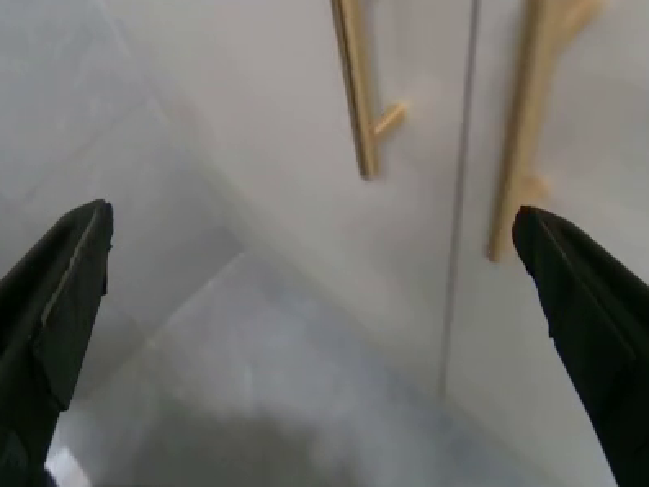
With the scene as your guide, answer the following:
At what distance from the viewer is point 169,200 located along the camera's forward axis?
729 millimetres

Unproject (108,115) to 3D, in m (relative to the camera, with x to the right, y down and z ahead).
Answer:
(-0.247, -0.147, 0.595)

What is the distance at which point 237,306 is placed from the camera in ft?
2.911

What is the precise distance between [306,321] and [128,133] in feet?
1.298

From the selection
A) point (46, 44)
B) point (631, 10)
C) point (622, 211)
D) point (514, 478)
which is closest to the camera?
point (631, 10)

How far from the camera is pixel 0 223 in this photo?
571mm

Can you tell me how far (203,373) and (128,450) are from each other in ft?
0.528

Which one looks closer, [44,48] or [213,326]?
[44,48]

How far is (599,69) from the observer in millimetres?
157

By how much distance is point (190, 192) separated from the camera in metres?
0.749

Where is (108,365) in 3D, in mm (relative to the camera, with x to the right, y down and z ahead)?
(-347, 196, 841)

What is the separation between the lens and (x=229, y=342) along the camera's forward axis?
86.3cm

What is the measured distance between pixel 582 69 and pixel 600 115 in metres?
0.016

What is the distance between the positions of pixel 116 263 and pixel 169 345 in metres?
0.200

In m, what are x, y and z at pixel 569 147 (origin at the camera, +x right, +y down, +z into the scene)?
(0.082, -0.032, 0.187)

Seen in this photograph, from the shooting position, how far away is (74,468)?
80.3 cm

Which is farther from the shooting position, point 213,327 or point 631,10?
point 213,327

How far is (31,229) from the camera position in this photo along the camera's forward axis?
0.603m

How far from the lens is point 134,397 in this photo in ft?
2.774

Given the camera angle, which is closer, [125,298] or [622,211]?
[622,211]

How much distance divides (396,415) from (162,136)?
49.0 cm

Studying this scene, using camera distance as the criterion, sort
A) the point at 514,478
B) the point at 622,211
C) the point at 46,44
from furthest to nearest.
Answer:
the point at 514,478 > the point at 46,44 > the point at 622,211

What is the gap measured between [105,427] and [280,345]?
308 mm
